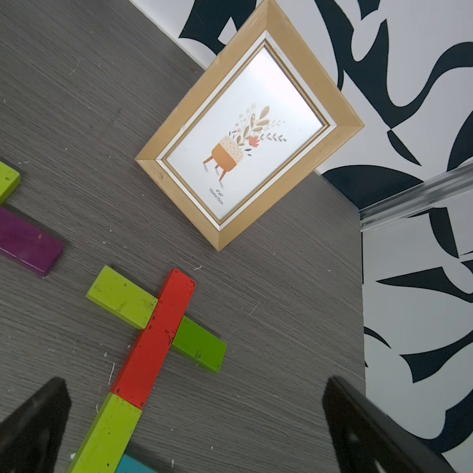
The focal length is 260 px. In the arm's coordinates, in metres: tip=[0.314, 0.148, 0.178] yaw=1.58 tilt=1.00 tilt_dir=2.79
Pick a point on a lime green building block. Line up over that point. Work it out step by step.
Lime green building block: at (106, 440)
Where the gripper would land: (109, 380)
Offset right in the image ≈ 0.002 m
Offset up in the image ≈ -0.038 m
Image right, in the arm's axes = (cos(yaw), sin(yaw)) = (cos(1.58), sin(1.58)) = (-0.009, 1.000)
Image up, in the arm's axes = (-sin(yaw), cos(yaw)) = (-1.000, -0.009)
Move = offset right × image right + offset up × image up = 0.002 × (-0.009, 1.000) + (-0.038) × (-1.000, -0.009) = (0.038, 0.002) m
Target = tip + move = (0.314, 0.148) + (0.038, 0.002) = (0.352, 0.150) m
Length of the move = √(0.038² + 0.002²) = 0.038 m
Lined up before the move (within 0.02 m)? 0.038 ≥ 0.02, so no
